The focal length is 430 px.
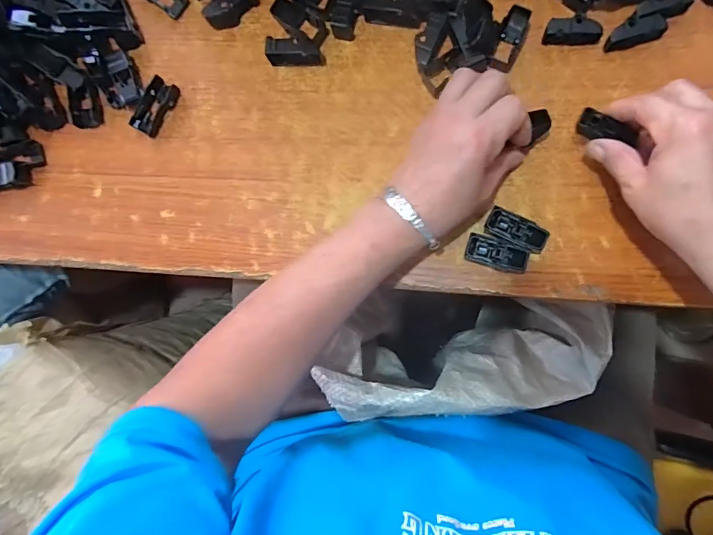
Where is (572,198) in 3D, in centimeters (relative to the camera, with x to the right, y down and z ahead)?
(18.3, -5.8, 35.3)

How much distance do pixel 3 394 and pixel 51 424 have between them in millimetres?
56

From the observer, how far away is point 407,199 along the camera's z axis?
1.030ft

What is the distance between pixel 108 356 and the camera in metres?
0.517

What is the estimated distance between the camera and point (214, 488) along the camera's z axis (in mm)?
248

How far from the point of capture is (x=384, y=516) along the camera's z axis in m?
0.253

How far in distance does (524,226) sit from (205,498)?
11.21 inches

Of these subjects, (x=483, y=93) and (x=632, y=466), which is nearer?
(x=483, y=93)

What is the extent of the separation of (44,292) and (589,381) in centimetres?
70.2

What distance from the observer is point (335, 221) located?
386 mm

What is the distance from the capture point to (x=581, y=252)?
34.6 centimetres

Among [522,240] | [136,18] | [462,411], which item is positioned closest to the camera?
[522,240]

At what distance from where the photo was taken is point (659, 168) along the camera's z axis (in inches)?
10.50

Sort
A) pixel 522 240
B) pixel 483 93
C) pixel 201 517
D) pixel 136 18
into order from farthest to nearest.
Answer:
pixel 136 18
pixel 522 240
pixel 483 93
pixel 201 517

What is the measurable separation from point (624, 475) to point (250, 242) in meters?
0.414

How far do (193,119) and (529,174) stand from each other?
314mm

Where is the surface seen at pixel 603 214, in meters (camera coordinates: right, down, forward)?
(0.207, -0.044, 0.348)

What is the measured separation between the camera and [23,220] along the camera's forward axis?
0.437 metres

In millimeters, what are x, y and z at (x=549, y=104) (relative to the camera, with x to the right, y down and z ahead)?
(167, -142, 362)

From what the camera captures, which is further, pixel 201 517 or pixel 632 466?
pixel 632 466

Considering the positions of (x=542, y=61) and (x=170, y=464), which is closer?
(x=170, y=464)

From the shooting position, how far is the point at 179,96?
42.1 cm

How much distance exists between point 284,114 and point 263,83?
3.8 cm
